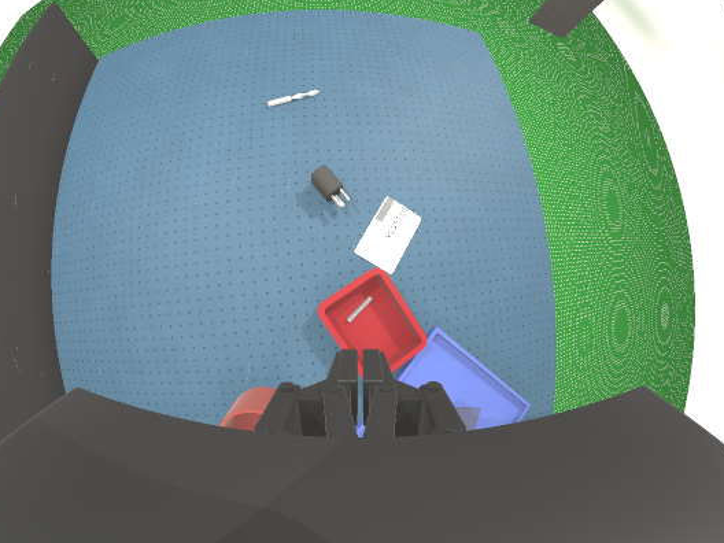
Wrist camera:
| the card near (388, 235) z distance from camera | 14 in. |
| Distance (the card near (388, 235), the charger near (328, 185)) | 4 in. |
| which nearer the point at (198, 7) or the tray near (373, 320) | The tray near (373, 320). |
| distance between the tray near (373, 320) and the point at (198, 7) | 88 in. |
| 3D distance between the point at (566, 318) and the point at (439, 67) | 59 in. |
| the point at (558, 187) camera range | 55 in. |
